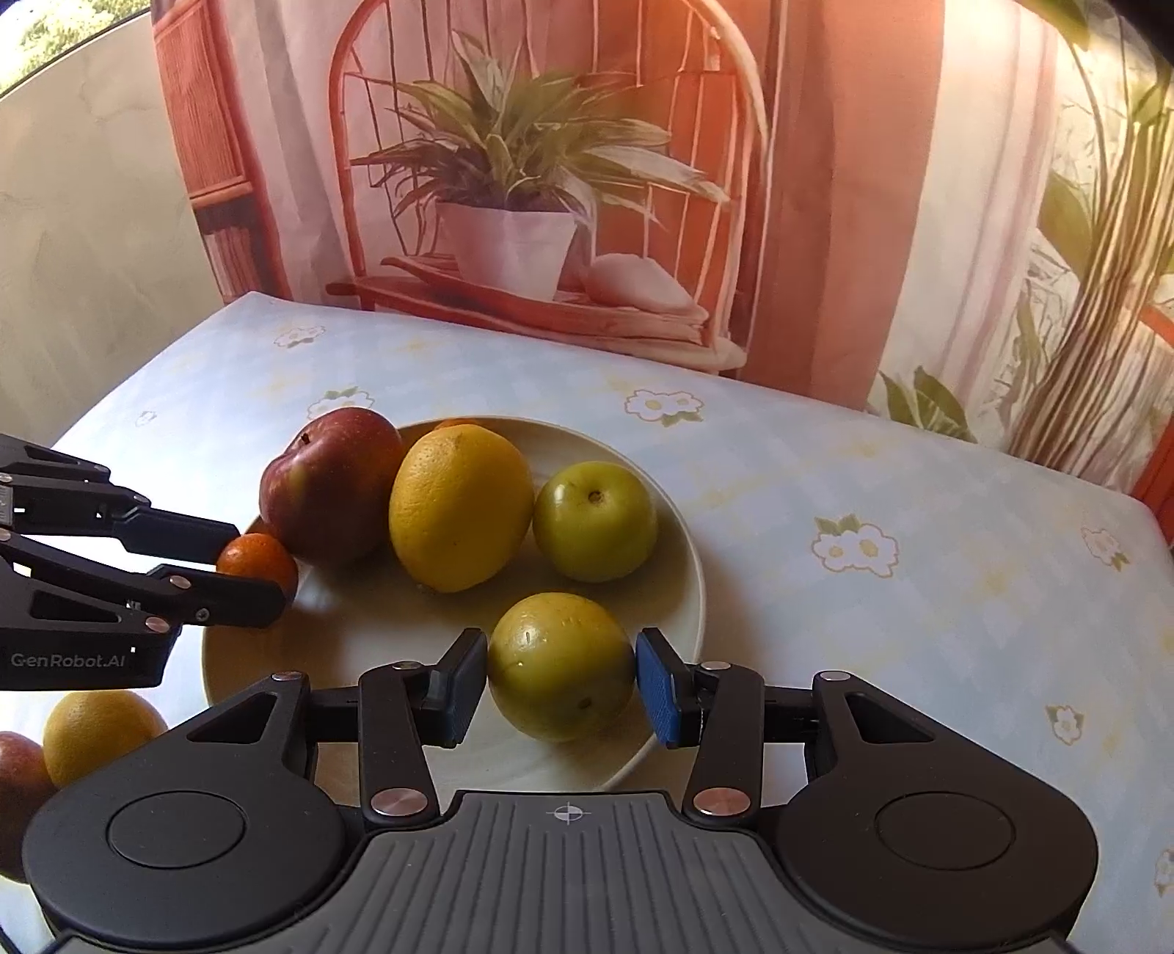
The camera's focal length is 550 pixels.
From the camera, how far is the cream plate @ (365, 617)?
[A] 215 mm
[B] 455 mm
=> [A]
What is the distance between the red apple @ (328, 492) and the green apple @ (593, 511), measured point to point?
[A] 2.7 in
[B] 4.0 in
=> [B]
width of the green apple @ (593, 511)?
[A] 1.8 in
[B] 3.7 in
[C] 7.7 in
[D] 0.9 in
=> [A]
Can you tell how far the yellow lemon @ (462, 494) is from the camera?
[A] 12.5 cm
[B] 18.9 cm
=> [B]
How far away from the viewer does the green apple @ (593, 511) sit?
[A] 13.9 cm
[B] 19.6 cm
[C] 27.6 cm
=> [B]
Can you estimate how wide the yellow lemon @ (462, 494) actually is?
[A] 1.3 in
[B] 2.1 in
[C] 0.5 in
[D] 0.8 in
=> [B]
